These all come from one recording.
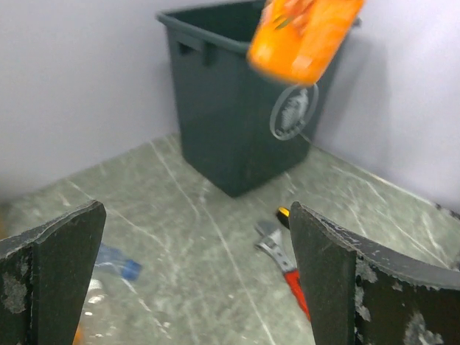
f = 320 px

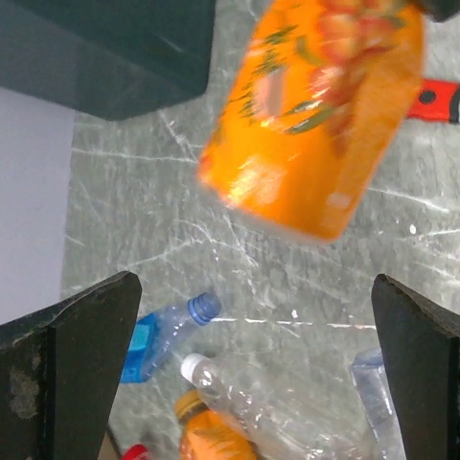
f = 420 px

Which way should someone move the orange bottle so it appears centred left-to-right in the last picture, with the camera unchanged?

left

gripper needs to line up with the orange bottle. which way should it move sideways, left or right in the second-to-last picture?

right

